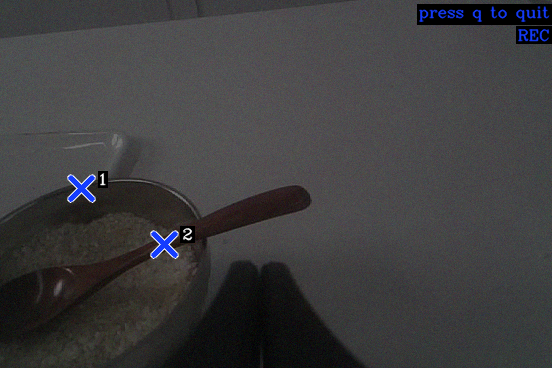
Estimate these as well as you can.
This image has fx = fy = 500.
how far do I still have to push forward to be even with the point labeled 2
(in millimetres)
129 mm
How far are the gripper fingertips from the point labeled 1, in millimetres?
229 mm
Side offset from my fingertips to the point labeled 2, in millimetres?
Left: 45 mm
